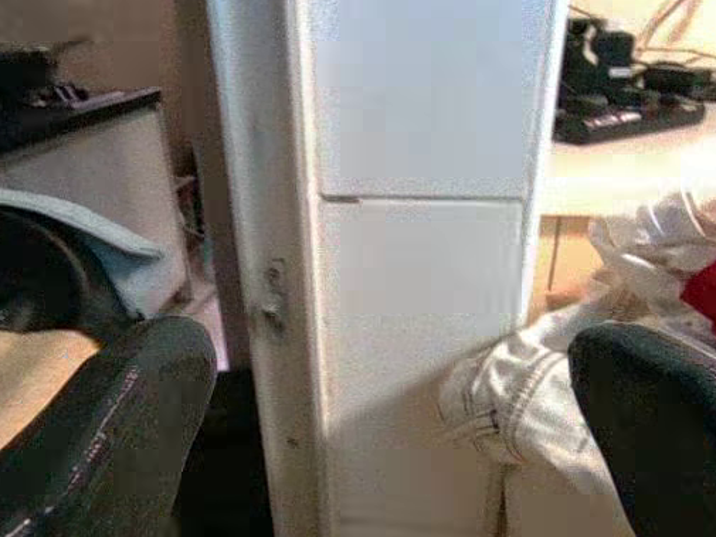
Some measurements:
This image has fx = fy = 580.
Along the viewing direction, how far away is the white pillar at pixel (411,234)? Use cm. Approximately 32.6 cm.
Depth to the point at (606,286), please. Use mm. Approximately 351 mm.
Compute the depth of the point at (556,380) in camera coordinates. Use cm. Approximately 27.4 cm.
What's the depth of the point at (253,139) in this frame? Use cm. Approximately 29.6 cm.
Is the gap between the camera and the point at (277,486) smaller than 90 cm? Yes.
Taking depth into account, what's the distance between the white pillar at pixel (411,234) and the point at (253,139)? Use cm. Approximately 10.0 cm.
